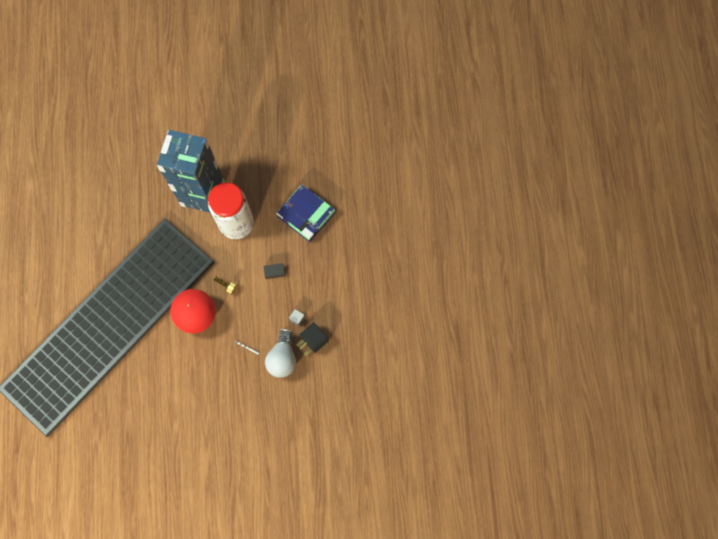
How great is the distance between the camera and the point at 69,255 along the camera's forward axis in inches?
69.77

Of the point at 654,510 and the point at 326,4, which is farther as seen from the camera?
the point at 326,4

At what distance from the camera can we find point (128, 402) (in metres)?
1.693

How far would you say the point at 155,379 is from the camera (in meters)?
1.703

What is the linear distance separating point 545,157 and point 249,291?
0.626 m

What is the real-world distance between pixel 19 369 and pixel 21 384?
28 millimetres

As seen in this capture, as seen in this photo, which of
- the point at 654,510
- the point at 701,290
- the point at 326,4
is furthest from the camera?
the point at 326,4

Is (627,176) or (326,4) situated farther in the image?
(326,4)

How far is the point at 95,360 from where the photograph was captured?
169.8 centimetres

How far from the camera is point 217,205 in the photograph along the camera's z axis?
5.412 feet

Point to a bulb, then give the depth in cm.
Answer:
[281, 356], 165.6 cm

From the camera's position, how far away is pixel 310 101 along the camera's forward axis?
1.851 m

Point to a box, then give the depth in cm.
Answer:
(305,213), 175.9 cm

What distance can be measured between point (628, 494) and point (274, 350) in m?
0.672

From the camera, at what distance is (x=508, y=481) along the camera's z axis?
1.641 metres

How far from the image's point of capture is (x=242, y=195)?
1656 millimetres

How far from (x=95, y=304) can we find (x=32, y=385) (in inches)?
7.21

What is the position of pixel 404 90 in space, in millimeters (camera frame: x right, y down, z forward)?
(90, -356, 1853)

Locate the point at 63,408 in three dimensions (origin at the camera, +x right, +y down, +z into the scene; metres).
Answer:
(-0.531, 0.249, 1.675)
